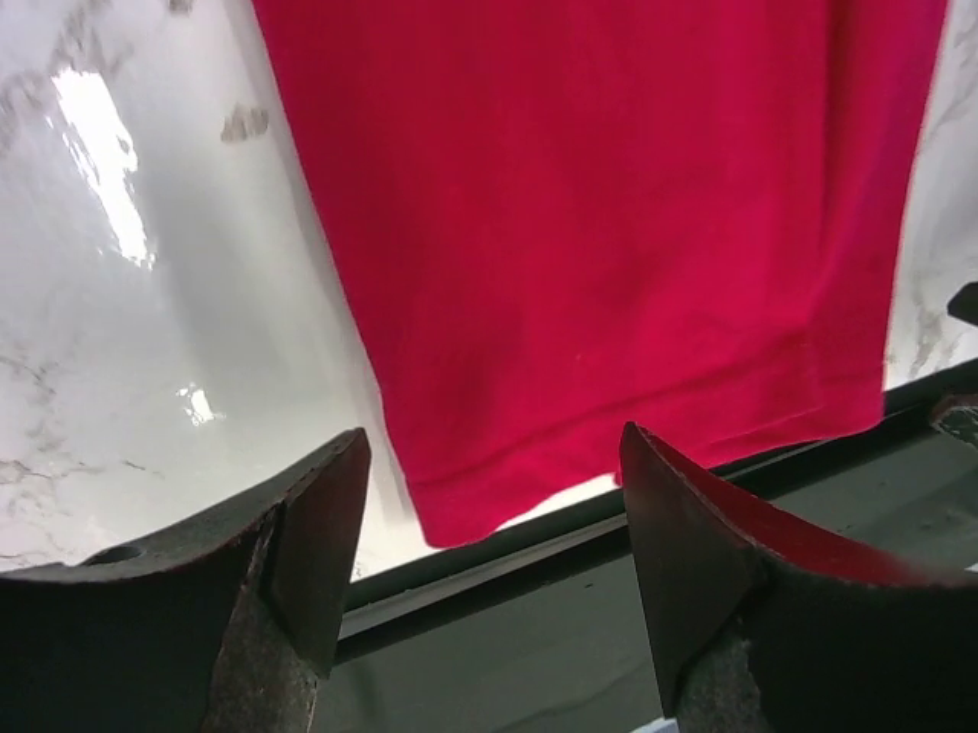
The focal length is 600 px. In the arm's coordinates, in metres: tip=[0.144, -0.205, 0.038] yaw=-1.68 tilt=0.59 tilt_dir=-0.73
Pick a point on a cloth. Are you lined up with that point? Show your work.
Cloth: at (602, 214)
Spot straight below the gripper: (459, 401)
Gap right in the image ≈ 0.044 m
Gap up in the image ≈ 0.049 m
Image right, in the arm's axes = (cos(yaw), sin(yaw)) = (cos(-1.68), sin(-1.68)) = (-0.109, -0.994)
Image up, in the arm's axes = (-sin(yaw), cos(yaw)) = (0.994, -0.109)
Move = gap right × image right + gap up × image up = 0.044 × (-0.109, -0.994) + 0.049 × (0.994, -0.109) = (0.044, -0.049) m
Goal = tip + move = (0.144, -0.205) + (0.044, -0.049) = (0.188, -0.254) m
Distance to move = √(0.044² + (-0.049)²) = 0.066 m
Lined up (within 0.02 m)? 0.066 ≥ 0.02, so no
